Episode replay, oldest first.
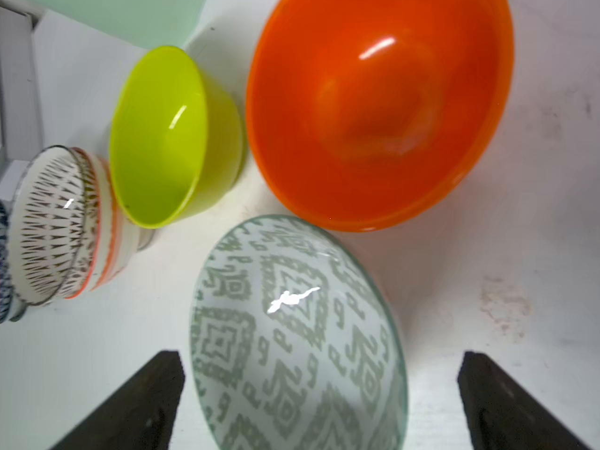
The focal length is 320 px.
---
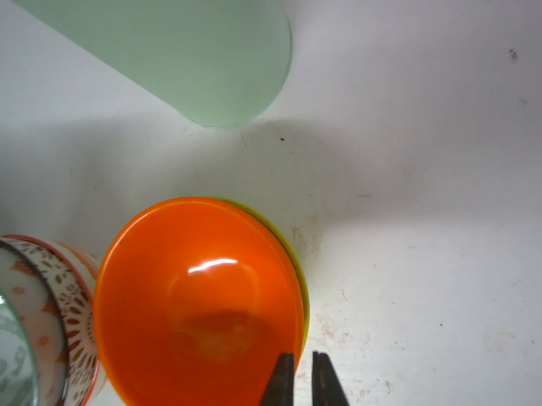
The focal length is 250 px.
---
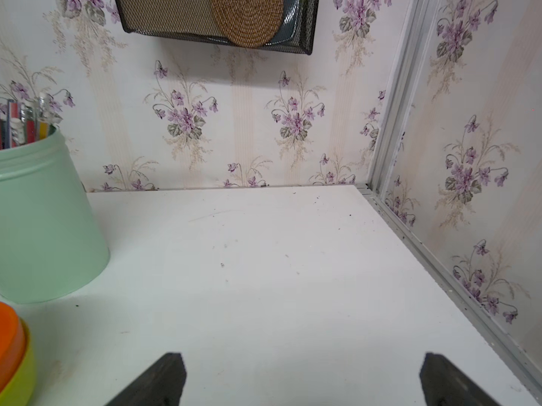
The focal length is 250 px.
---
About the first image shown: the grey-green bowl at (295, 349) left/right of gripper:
Left.
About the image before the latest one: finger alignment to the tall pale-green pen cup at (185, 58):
Left 2.0in / up 3.9in.
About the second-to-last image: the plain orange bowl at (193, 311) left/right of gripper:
Left.
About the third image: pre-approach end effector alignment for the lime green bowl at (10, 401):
Left 7.4in / down 3.2in.
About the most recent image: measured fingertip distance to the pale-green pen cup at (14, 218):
11.7in.
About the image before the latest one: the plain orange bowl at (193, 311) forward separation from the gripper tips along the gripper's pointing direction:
1.9in.
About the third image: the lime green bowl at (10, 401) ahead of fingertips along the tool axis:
1.3in.
